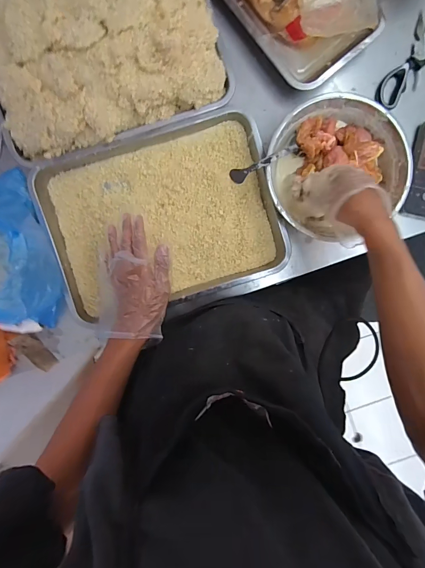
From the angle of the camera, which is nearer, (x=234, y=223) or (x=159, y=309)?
(x=159, y=309)

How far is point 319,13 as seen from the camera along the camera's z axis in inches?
18.73

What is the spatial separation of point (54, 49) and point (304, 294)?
561 millimetres

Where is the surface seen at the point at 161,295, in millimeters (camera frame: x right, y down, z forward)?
(-74, 15, 461)

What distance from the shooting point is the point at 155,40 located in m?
0.447

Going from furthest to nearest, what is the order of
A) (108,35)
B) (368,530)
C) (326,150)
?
(326,150), (108,35), (368,530)

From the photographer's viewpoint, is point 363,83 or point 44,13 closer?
point 44,13

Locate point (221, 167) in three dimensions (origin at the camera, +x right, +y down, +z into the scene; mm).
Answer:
(16, -206, 555)

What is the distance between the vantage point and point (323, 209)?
49.7cm

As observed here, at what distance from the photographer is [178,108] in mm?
517

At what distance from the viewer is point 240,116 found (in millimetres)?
524

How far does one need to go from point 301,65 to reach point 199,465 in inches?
25.08

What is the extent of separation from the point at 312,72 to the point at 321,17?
3.55 inches

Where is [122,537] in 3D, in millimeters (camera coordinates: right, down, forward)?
(-51, 141, 189)

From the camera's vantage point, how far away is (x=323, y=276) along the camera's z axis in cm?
63.2

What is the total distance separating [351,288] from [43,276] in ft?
1.792

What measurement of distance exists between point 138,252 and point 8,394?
446 millimetres

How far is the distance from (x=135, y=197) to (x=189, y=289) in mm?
190

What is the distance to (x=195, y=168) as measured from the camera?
54.6 centimetres

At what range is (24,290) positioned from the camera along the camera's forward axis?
0.400 meters

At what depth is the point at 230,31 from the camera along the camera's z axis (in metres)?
0.520

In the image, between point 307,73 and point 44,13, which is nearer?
point 44,13

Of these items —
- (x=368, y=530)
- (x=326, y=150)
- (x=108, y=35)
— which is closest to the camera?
(x=368, y=530)
